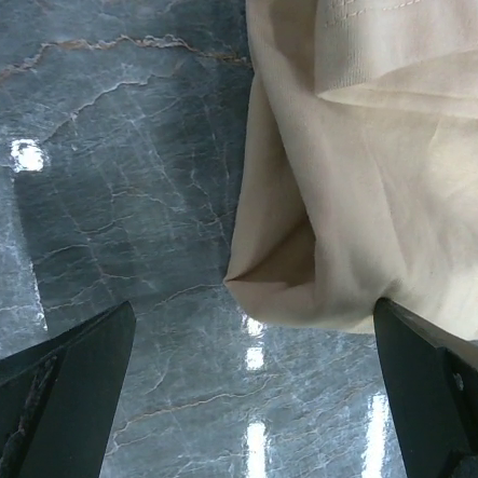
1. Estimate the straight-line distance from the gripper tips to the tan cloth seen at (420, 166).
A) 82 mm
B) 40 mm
A
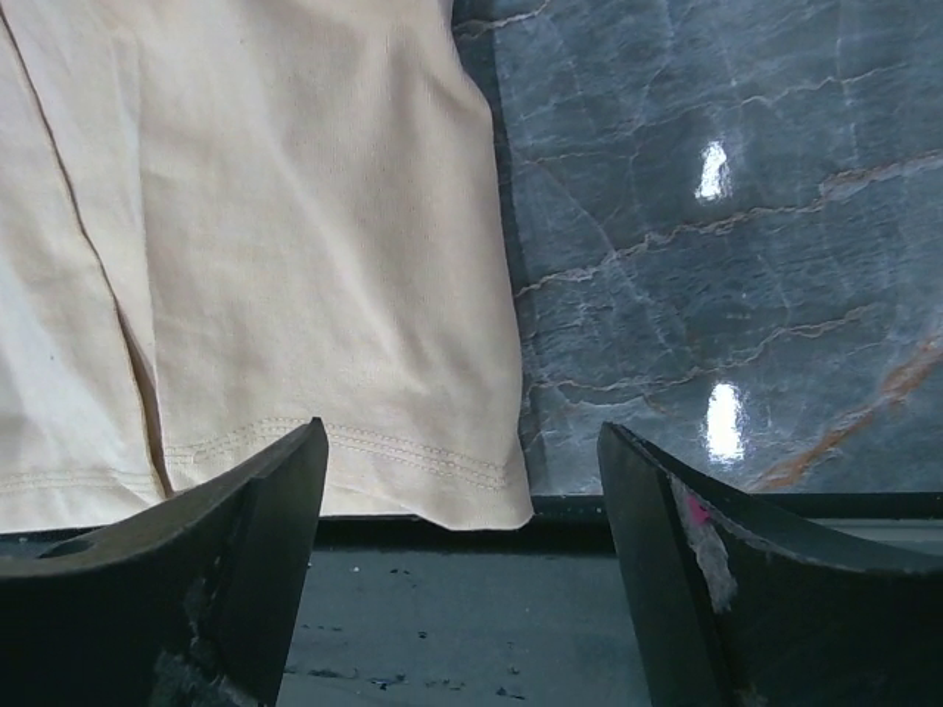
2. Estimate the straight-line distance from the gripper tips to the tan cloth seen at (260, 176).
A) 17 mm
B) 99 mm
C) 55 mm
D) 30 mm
B
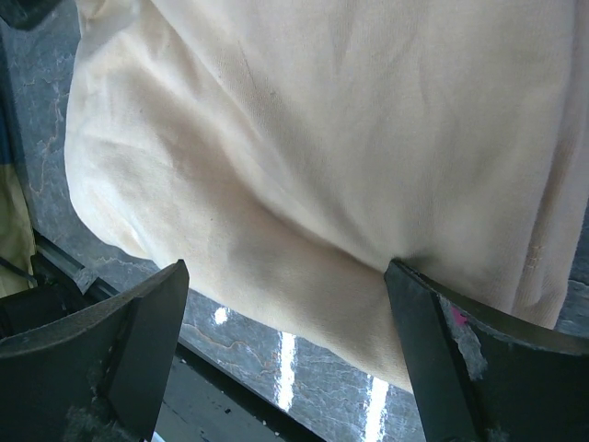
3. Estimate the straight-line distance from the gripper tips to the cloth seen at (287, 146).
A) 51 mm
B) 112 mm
A
